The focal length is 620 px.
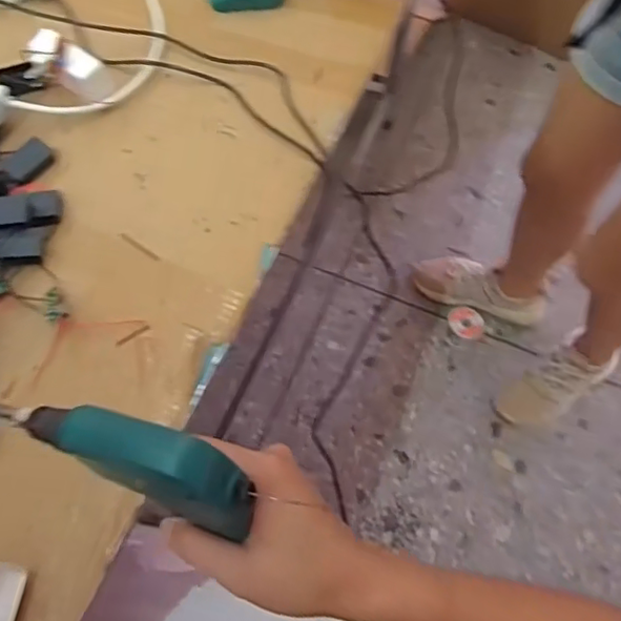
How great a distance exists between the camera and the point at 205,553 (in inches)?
13.82

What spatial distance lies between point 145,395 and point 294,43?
0.409 meters

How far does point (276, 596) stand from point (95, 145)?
444mm

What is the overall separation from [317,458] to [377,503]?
5.49 inches

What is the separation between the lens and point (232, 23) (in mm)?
667

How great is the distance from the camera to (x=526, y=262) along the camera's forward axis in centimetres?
115.5

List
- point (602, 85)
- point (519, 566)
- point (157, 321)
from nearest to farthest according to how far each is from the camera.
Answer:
point (157, 321) → point (602, 85) → point (519, 566)

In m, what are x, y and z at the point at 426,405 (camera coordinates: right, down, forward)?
(0.225, 0.181, 1.300)

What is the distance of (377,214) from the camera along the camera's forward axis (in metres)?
1.448

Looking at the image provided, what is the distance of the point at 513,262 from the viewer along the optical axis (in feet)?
3.914

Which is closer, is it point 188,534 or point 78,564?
point 188,534

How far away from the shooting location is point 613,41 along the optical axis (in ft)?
2.199

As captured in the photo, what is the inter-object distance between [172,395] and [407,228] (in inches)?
43.32

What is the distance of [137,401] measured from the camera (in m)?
0.495

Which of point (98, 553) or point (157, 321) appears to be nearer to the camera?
point (98, 553)

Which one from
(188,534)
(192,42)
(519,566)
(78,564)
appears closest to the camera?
(188,534)

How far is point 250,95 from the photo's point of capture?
0.617 meters

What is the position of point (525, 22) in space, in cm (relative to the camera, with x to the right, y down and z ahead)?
(57.9, -78.3, 164.8)

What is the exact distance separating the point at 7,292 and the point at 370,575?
0.370 m

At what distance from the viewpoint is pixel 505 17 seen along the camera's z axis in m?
1.680

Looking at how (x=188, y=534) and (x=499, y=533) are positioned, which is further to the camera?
(x=499, y=533)

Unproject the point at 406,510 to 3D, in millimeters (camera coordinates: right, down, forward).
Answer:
(170, 361, 1225)

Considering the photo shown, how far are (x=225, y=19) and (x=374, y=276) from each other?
813mm
